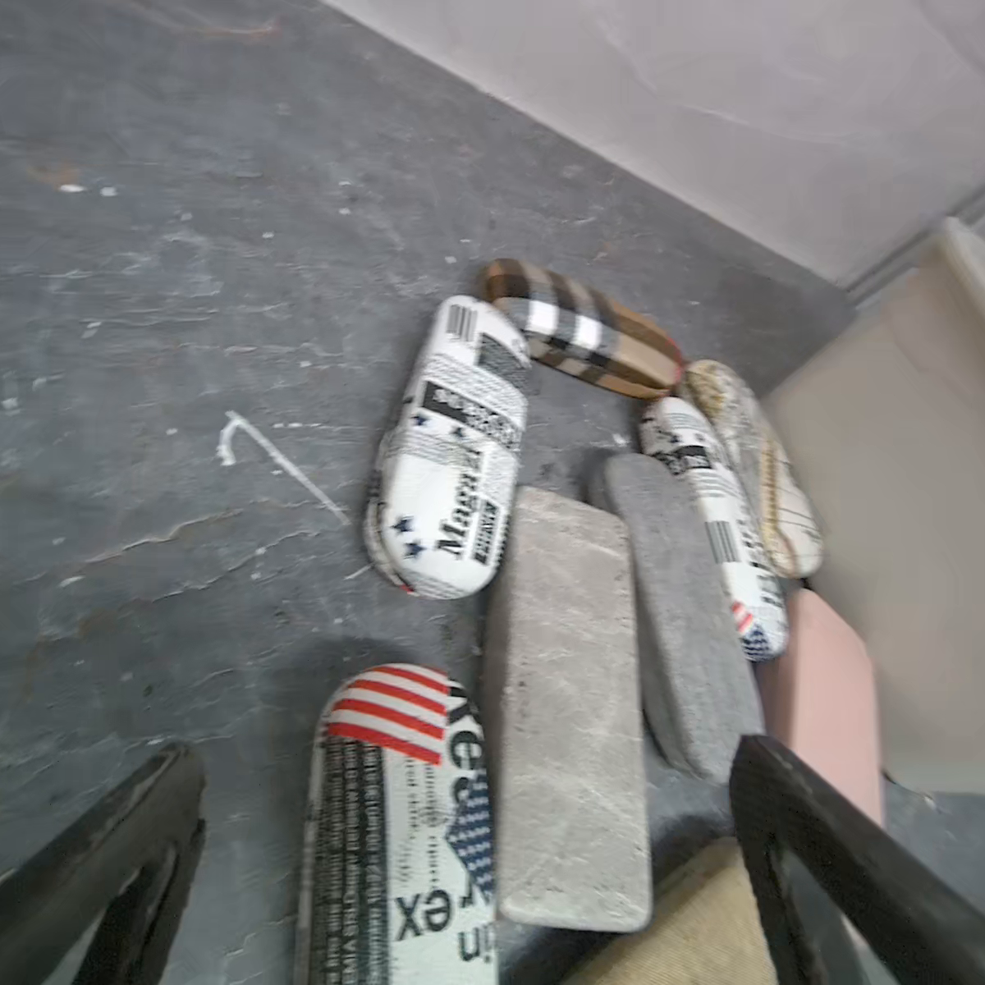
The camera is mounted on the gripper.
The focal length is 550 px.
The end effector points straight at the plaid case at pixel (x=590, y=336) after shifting 75mm to the right and 3mm up.
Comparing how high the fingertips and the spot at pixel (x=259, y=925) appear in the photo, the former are higher.
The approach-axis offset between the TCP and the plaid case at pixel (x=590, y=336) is 279mm.
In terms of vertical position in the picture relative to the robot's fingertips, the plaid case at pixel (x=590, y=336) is further up.
